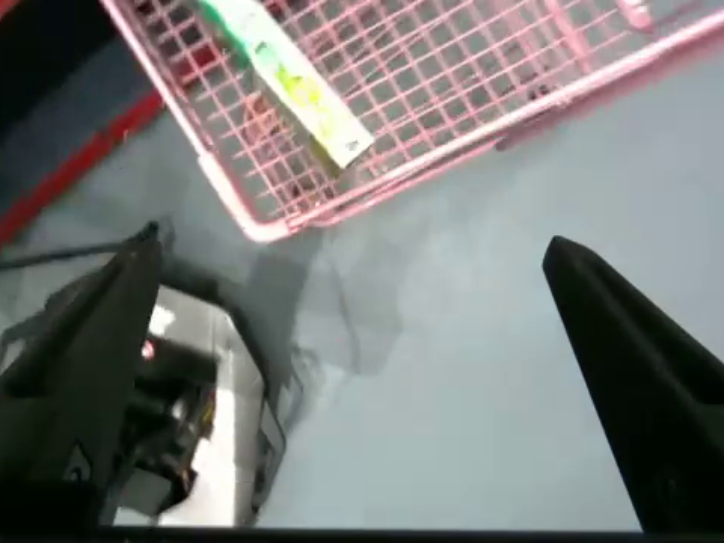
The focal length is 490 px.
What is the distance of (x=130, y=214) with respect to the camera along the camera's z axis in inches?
41.37

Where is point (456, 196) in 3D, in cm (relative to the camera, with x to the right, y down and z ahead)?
(18.8, -15.1, 103.5)

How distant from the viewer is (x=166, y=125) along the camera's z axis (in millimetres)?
1021

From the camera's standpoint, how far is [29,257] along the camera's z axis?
1.057 meters

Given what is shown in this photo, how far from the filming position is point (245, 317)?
105.9 centimetres

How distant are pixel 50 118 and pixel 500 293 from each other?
0.984 m

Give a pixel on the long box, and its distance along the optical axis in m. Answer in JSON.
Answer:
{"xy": [284, 79], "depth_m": 0.415}

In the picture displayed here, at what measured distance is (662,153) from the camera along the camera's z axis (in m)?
1.052

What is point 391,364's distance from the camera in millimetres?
1072

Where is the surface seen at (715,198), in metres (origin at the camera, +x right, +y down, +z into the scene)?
(0.709, -0.148, 1.067)

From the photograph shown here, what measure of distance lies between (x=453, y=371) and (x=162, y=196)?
73.8 cm

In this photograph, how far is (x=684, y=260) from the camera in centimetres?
108.2

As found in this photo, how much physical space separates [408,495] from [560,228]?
671 mm

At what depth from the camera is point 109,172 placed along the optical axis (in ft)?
3.382

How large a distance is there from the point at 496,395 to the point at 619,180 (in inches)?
20.12
